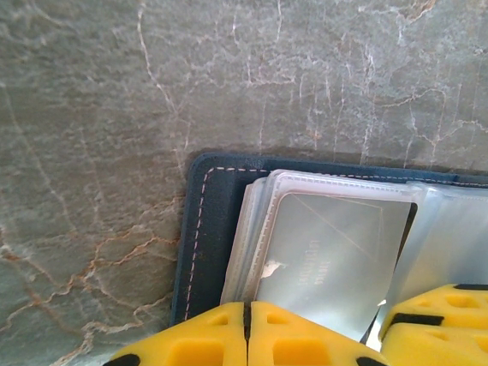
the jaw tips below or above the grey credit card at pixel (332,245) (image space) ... below
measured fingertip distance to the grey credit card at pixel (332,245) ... 3.2 cm
